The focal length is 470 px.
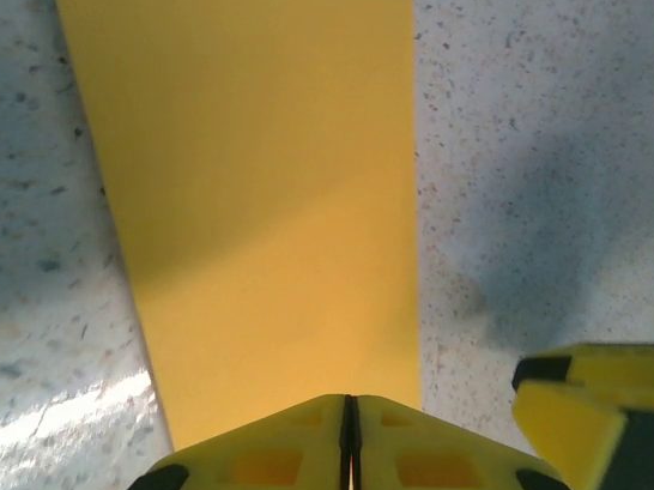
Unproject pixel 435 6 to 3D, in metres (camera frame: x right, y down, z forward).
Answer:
(0.037, -0.082, 0.157)

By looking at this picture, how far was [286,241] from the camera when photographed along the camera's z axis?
145 mm

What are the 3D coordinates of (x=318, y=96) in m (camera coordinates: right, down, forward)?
(-0.003, -0.045, 0.140)

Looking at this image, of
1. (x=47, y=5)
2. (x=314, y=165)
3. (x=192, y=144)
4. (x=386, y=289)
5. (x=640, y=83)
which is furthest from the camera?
(x=640, y=83)

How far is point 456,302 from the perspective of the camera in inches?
7.72

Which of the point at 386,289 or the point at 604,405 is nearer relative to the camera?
the point at 604,405

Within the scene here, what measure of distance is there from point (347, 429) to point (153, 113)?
0.088 metres

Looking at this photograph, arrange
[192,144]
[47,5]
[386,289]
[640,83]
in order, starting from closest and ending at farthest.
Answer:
[47,5] < [192,144] < [386,289] < [640,83]

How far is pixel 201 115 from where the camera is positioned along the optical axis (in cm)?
12.3

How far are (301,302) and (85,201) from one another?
0.229 ft

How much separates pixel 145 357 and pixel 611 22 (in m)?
0.248

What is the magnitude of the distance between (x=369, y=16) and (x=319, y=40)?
2.0 centimetres

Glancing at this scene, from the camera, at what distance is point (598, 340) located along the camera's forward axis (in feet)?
0.912

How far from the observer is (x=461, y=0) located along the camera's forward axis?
163 mm

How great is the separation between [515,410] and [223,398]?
0.105m

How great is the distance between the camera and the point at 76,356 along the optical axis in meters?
0.119

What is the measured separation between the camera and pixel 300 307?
0.153 metres

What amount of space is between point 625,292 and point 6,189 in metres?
0.319

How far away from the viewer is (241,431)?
0.073m

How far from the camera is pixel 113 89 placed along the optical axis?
0.111 metres

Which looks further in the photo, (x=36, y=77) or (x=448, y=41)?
(x=448, y=41)

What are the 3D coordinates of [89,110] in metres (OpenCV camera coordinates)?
(-0.055, -0.031, 0.109)

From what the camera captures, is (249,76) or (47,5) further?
(249,76)
